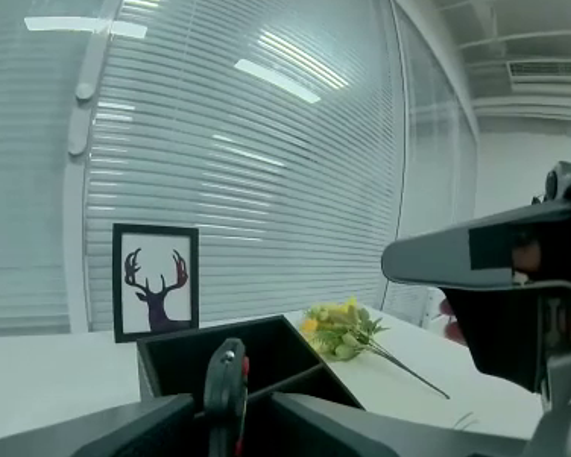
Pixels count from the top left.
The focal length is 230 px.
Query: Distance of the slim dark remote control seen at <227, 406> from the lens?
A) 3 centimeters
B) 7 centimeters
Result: B
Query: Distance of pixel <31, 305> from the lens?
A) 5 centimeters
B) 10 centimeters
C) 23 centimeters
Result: C
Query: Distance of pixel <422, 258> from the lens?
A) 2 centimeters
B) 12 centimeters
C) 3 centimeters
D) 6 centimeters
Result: B
